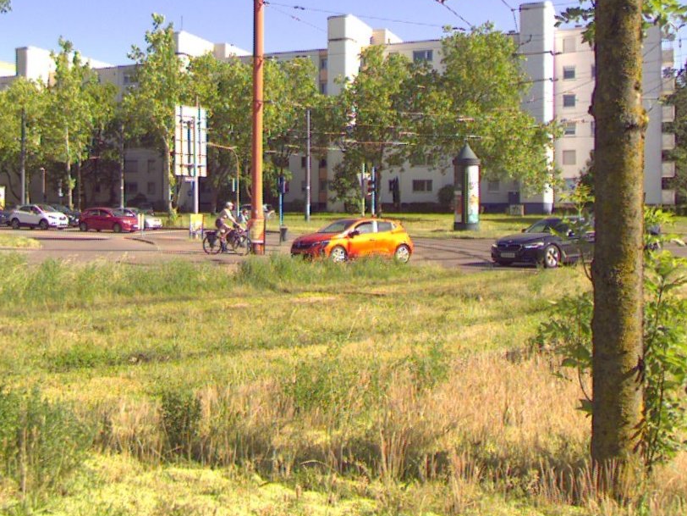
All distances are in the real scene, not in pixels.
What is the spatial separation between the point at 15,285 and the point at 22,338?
3.68 meters

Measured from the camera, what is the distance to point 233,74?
6437 centimetres

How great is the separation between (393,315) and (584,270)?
646cm

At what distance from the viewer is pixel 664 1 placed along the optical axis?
4005 millimetres

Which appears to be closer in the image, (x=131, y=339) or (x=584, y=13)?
(x=584, y=13)

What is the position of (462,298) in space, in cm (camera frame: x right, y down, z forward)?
(167, 55, 1265)

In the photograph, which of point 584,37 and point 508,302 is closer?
point 584,37

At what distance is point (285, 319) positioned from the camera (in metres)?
9.76

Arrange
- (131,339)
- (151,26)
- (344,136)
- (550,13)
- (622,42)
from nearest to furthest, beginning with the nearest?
(622,42), (550,13), (131,339), (151,26), (344,136)

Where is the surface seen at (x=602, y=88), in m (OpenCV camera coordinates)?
(1.11, -0.71, 3.81)

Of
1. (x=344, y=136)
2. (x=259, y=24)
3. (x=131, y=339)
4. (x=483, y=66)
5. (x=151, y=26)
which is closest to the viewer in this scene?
(x=131, y=339)

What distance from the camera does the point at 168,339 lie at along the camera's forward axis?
7.67 metres

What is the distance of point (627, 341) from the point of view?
3.92m

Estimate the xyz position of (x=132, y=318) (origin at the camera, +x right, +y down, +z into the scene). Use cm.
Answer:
(-230, 63, 888)

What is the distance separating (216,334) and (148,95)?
4672 centimetres

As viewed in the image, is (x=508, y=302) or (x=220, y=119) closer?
(x=508, y=302)

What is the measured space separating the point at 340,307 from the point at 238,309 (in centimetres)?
142

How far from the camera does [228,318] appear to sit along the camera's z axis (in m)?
9.36

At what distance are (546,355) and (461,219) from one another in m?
47.4

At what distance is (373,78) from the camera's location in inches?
2636

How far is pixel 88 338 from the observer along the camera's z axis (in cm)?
770

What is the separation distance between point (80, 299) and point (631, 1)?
8802 mm

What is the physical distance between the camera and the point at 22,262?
12.5 meters
